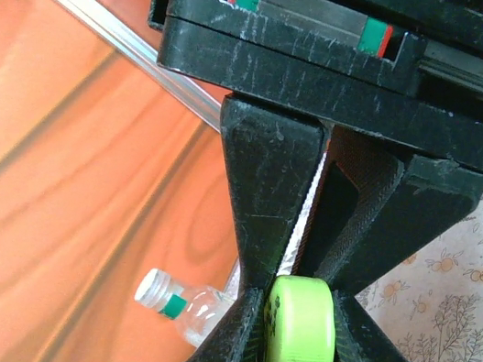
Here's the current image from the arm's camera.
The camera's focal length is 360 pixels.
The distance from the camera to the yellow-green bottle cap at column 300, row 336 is 7.8 centimetres.
